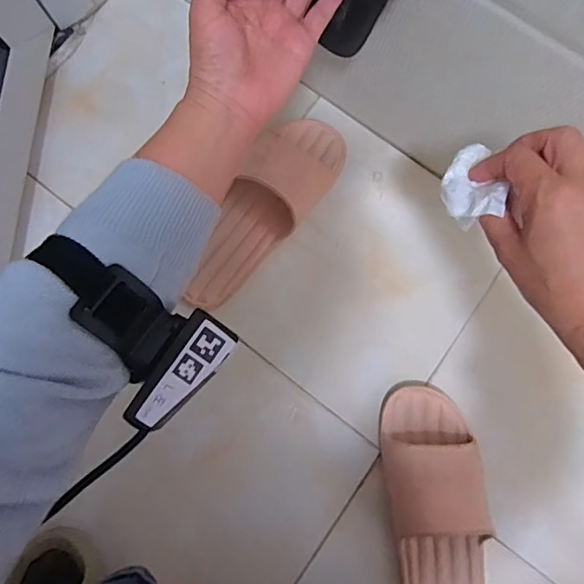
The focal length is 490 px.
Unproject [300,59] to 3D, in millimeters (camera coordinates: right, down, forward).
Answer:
(6, -167, 326)

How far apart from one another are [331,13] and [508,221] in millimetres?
192

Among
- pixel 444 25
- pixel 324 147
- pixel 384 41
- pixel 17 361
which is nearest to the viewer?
pixel 17 361

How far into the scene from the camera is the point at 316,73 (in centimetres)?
57.7

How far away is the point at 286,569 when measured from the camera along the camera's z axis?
0.585 m

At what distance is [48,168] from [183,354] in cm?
43.8

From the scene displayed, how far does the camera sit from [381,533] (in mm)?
583

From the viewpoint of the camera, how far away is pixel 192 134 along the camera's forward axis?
29.7 centimetres

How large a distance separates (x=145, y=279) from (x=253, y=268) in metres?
0.312

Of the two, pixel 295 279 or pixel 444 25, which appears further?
pixel 295 279

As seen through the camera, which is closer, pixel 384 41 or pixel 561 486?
pixel 384 41

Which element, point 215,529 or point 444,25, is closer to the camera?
point 444,25

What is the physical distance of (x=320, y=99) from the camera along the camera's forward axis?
1.953ft

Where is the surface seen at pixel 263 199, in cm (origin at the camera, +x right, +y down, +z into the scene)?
(-3.6, -11.6, 57.8)

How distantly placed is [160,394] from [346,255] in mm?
370

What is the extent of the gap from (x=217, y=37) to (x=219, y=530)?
510 millimetres

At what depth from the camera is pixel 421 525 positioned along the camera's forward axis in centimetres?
54.1

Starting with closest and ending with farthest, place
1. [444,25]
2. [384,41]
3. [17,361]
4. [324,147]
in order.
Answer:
[17,361]
[444,25]
[384,41]
[324,147]

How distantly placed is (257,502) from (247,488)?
1.8cm

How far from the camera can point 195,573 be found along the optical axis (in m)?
0.575

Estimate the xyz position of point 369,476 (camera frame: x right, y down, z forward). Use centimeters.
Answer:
(8.3, 19.4, 58.8)

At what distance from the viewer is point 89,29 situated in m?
0.574

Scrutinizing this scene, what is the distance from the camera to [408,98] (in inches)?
21.92
